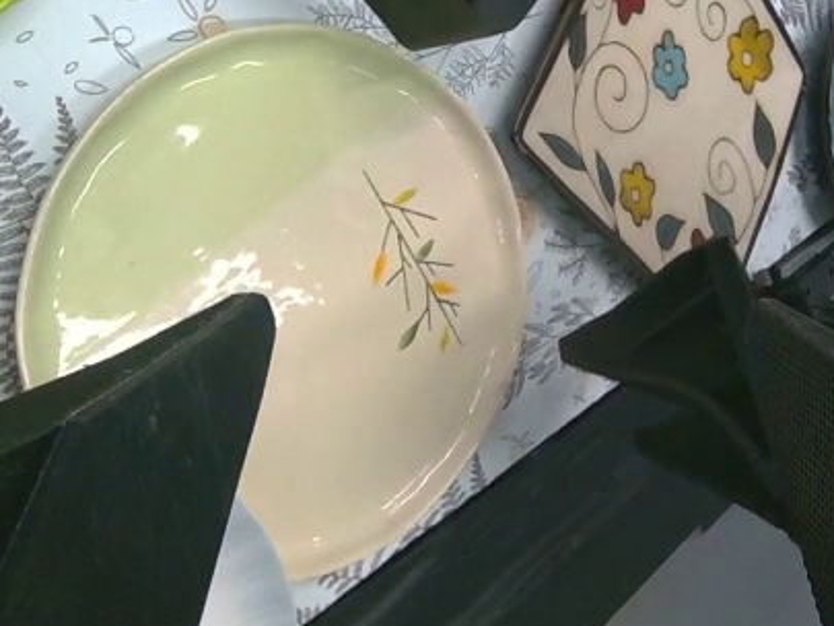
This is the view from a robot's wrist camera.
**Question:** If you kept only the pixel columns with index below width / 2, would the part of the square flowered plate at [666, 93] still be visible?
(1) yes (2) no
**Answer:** 2

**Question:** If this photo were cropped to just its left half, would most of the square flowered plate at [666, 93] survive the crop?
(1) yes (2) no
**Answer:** 2

